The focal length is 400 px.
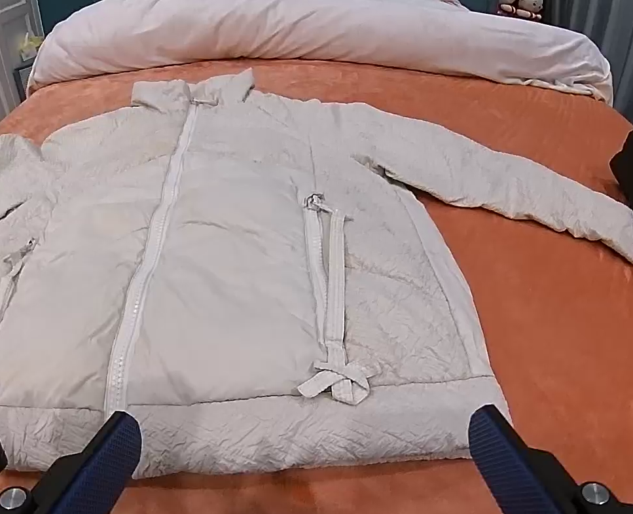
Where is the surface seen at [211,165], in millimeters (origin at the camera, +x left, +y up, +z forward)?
(121, 109, 455)

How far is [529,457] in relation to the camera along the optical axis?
0.263 ft

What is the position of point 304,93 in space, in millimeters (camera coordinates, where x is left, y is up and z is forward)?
(22, 319, 746)

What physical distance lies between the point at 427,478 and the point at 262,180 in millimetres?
319

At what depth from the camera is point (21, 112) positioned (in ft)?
2.564

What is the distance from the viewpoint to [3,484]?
0.653 feet

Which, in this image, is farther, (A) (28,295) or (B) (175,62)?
(B) (175,62)

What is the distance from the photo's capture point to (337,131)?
54.8 cm

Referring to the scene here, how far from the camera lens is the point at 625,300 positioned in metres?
0.370

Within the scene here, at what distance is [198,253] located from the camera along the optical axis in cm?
32.5

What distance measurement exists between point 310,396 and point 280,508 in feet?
0.256

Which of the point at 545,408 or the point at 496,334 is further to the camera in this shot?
the point at 496,334

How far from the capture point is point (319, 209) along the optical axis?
389 mm

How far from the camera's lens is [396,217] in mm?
406

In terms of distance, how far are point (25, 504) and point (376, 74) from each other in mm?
976

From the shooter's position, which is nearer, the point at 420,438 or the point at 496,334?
the point at 420,438

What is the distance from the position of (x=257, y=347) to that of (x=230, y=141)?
0.353 metres

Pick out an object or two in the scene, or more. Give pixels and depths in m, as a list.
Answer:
- cream zip-up padded jacket (224, 274): 0.305 m
